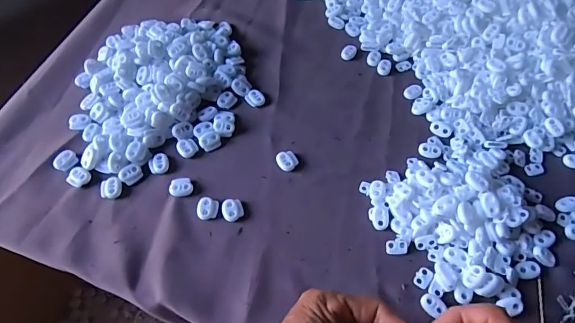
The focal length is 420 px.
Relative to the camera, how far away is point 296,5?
0.55m

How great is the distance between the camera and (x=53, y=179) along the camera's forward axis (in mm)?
414

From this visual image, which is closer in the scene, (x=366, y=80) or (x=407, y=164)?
(x=407, y=164)

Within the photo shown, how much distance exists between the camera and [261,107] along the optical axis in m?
0.46

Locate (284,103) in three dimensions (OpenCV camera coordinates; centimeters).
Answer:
(-0.3, -6.5, 46.5)

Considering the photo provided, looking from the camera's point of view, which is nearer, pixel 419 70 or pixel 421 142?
pixel 421 142

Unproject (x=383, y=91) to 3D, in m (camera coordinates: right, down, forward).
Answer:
(0.109, -0.080, 0.476)

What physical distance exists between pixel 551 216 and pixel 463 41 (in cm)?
21.4

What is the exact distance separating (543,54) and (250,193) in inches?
13.81

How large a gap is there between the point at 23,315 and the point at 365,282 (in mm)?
667

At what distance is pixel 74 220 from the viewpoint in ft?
1.28

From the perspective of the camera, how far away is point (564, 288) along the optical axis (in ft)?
1.20

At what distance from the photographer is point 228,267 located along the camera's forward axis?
14.62 inches

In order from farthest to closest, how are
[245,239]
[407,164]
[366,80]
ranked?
[366,80] → [407,164] → [245,239]

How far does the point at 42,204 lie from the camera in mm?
401

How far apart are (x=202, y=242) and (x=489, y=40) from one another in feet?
1.26

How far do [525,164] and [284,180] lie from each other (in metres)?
0.25

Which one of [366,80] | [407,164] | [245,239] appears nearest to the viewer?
[245,239]

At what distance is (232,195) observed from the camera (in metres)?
0.40

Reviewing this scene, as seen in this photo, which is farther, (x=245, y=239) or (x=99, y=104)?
(x=99, y=104)

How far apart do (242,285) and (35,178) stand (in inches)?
9.33

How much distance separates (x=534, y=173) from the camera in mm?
424

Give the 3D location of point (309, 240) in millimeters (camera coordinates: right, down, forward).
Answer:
(20, 73, 386)
